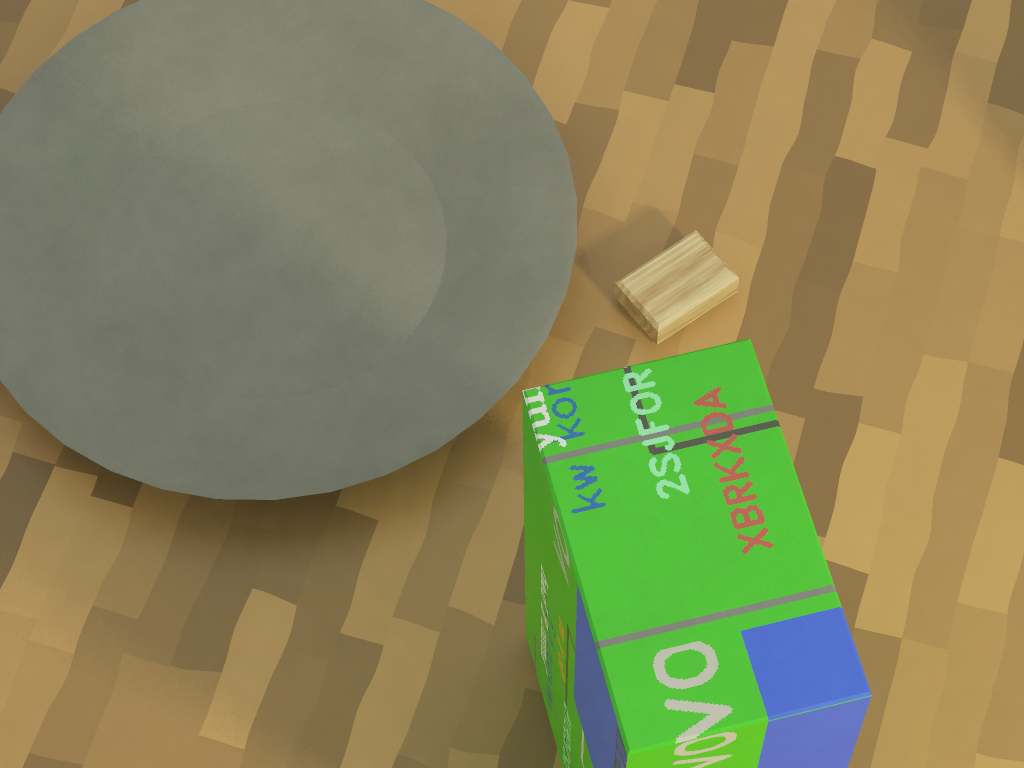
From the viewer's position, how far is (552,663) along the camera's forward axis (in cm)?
69.9

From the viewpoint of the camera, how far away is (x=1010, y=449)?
31.13 inches

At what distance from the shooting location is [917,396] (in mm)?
800

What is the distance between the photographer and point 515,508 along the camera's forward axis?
0.783 meters

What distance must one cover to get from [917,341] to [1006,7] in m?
0.141

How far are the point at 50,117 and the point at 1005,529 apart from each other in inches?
13.61

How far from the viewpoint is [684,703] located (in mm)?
578

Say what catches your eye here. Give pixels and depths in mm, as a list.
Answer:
- box (680, 575): 593 mm

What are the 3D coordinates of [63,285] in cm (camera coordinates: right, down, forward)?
(-14.8, -3.3, 81.3)

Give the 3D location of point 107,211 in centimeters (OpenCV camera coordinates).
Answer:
(-13.7, -5.8, 83.1)

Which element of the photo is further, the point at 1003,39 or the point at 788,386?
the point at 1003,39

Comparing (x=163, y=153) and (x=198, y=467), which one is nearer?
(x=198, y=467)

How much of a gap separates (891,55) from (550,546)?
30.3 centimetres

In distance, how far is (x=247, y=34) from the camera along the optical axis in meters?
0.854

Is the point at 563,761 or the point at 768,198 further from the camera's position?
the point at 768,198

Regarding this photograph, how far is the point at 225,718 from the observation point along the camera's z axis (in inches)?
29.57

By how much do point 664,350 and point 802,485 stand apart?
65mm

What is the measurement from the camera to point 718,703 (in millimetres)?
578
